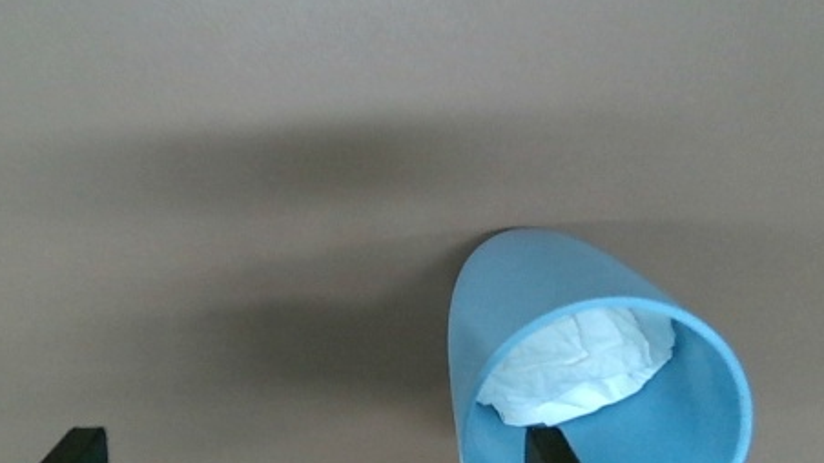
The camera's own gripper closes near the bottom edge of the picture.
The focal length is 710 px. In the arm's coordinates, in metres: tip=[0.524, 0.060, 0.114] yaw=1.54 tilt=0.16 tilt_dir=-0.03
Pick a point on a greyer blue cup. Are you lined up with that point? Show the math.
Greyer blue cup: pixel (662, 451)
Spot straight below the gripper: (336, 258)
Error right in the picture ≈ 0.102 m
Error up in the picture ≈ -0.035 m
Picture right, in the arm's axes = (cos(yaw), sin(yaw)) = (cos(1.54), sin(1.54)) = (0.031, 1.000)
Picture up, in the arm's axes = (-sin(yaw), cos(yaw)) = (-1.000, 0.031)
Move = error right × picture right + error up × picture up = 0.102 × (0.031, 1.000) + (-0.035) × (-1.000, 0.031) = (0.038, 0.101) m
Goal = tip + move = (0.524, 0.060) + (0.038, 0.101) = (0.562, 0.161) m
Length of the move = √(0.038² + 0.101²) = 0.108 m
Lined up (within 0.02 m)? 0.108 ≥ 0.02, so no
